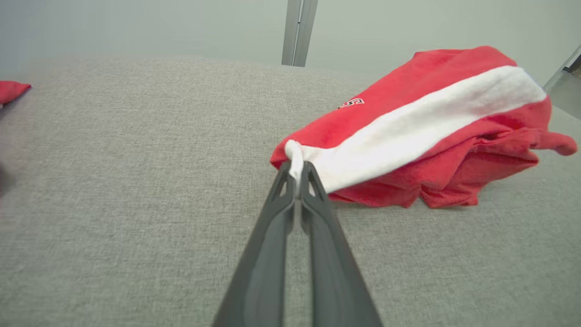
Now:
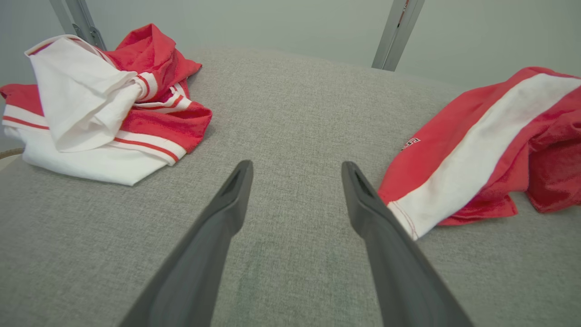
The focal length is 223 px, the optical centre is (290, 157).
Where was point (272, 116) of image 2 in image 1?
[108, 146]
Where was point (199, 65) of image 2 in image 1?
[26, 86]
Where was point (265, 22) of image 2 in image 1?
[153, 22]
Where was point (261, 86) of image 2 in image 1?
[105, 105]
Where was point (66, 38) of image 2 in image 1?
out of view
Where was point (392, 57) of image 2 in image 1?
[300, 52]
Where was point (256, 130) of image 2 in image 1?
[77, 170]
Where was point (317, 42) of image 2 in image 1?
[218, 40]
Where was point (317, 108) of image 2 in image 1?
[178, 124]
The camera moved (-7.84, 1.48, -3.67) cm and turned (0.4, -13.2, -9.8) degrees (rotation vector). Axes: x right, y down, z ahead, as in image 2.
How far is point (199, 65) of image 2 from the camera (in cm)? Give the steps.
Match in image 1: (26, 86)
Lens distortion: too large to triangulate
Depth by eye ≈ 30.5 cm
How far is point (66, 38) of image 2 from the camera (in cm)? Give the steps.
Match in image 1: out of view, so can't triangulate
Depth by eye ≈ 20.7 cm
